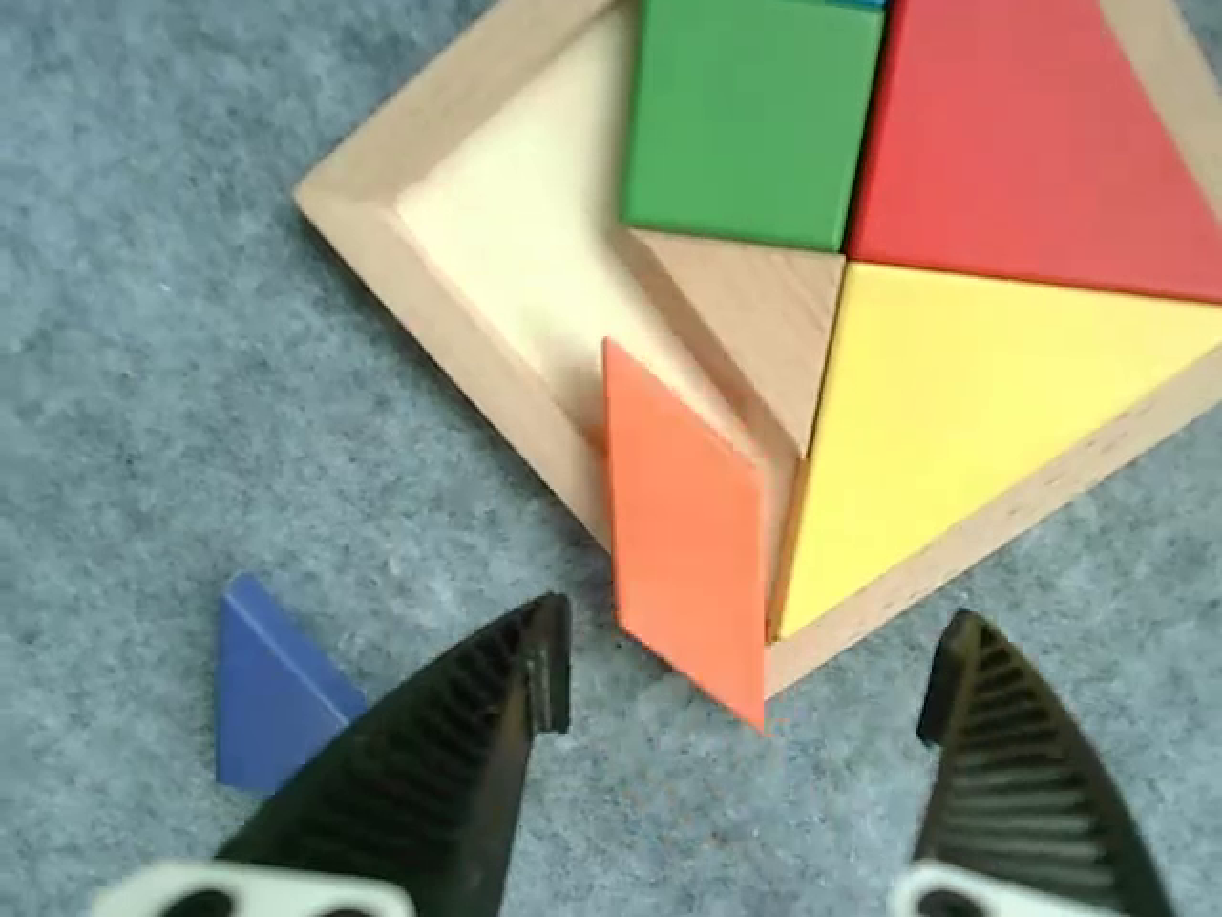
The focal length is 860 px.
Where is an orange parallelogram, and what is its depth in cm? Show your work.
Location: (682, 526)
Endpoints: (613, 539), (764, 529)
Apparent size = √((764 − 613)² + (539 − 529)²) = 151 px
Real size ≈ 2.6 cm
Distance = focal length × real size / apparent size = 860 × 2.6 / 151 = 14.8 cm
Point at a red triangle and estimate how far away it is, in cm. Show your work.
Location: (1024, 153)
Endpoints: (873, 118), (1178, 154)
Apparent size = √((1178 − 873)² + (154 − 118)²) = 307 px
Real size ≈ 4.7 cm
Distance = focal length × real size / apparent size = 860 × 4.7 / 307 = 13.2 cm
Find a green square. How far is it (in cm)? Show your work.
Location: (751, 113)
Endpoints: (632, 99), (863, 128)
Apparent size = √((863 − 632)² + (128 − 99)²) = 233 px
Real size ≈ 3.5 cm
Distance = focal length × real size / apparent size = 860 × 3.5 / 233 = 12.9 cm
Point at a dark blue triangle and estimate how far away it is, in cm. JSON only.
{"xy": [277, 679], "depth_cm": 15.7}
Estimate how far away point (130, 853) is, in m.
0.18
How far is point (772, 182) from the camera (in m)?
0.13
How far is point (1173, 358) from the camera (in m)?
0.14
